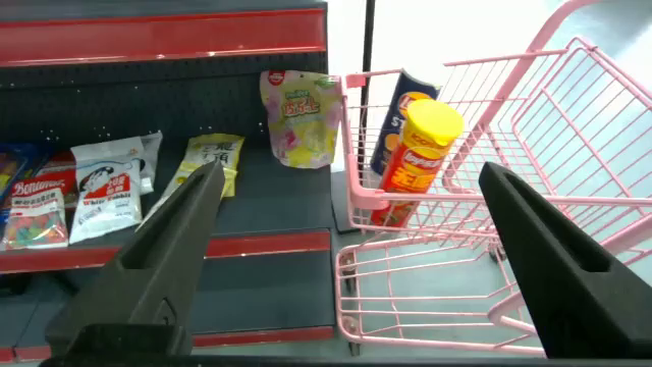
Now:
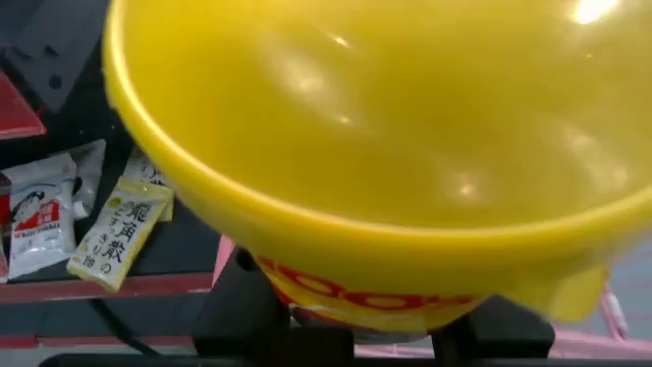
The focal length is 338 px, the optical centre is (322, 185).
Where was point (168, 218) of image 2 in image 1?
[231, 194]
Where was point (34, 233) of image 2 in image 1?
[103, 202]
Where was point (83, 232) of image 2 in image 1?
[149, 205]
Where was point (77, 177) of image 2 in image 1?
[142, 160]
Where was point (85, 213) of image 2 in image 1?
[151, 188]
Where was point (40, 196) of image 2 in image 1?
[109, 171]
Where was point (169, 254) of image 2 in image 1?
[238, 221]
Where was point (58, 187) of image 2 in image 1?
[128, 163]
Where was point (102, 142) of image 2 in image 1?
[158, 135]
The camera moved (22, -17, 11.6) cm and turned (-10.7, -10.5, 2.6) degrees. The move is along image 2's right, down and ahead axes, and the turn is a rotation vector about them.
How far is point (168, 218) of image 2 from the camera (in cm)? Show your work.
Same point in image 1: (231, 194)
Lens distortion: small
Without the rotation = (231, 194) rotated by (10.7, 10.5, -2.6) degrees = (294, 134)
Parallax in x = 294 - 168 = 126 px
Pixels from centre = 294 - 322 = -28 px
Depth = (focal length * move right - pixels from centre * move ahead) / parallax = (338 * 22 - (-28) * 11.6) / 126 = (7436 - (-324.8)) / 126 = 7760.8 / 126 = 61.6 cm
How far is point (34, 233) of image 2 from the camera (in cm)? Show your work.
Same point in image 1: (103, 202)
Lens distortion: small
Without the rotation = (103, 202) rotated by (10.7, 10.5, -2.6) degrees = (181, 148)
Parallax in x = 181 - 34 = 147 px
Pixels from centre = 181 - 322 = -141 px
Depth = (focal length * move right - pixels from centre * move ahead) / parallax = (338 * 22 - (-141) * 11.6) / 147 = (7436 - (-1635.6)) / 147 = 9071.6 / 147 = 61.7 cm
